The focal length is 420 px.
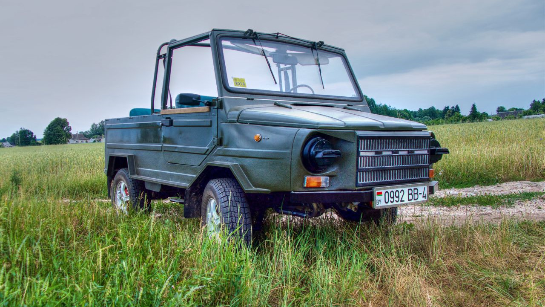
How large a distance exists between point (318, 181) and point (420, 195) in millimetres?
1142

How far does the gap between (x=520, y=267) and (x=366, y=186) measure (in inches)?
62.0

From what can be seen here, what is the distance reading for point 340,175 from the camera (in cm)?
353

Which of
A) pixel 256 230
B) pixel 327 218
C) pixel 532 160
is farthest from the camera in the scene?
pixel 532 160

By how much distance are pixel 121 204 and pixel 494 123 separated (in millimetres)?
24540

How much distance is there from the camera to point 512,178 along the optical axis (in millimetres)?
9117

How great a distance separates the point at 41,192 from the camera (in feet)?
19.0

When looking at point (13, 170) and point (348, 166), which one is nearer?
point (348, 166)

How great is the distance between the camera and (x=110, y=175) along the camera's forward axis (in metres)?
6.82

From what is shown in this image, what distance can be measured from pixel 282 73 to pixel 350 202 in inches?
72.2

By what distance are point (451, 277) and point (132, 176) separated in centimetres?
418

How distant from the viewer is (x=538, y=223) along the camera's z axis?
16.5 feet

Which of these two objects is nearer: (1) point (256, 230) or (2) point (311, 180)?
(2) point (311, 180)

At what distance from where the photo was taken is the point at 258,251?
422 centimetres

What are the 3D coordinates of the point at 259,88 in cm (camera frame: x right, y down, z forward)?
(-13, -68, 446)

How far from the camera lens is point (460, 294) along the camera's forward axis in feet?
10.5

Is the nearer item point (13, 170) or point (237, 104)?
point (237, 104)

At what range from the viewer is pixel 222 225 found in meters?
3.74

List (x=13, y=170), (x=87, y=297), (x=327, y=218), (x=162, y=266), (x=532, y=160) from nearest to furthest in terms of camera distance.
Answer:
(x=87, y=297) → (x=162, y=266) → (x=327, y=218) → (x=532, y=160) → (x=13, y=170)

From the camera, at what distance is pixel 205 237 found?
3.49m

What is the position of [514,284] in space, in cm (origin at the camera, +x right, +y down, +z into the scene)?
(190, 103, 334)

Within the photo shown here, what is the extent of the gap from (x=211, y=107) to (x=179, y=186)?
1.05 meters

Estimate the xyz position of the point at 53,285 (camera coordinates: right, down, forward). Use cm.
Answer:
(-134, 81, 259)
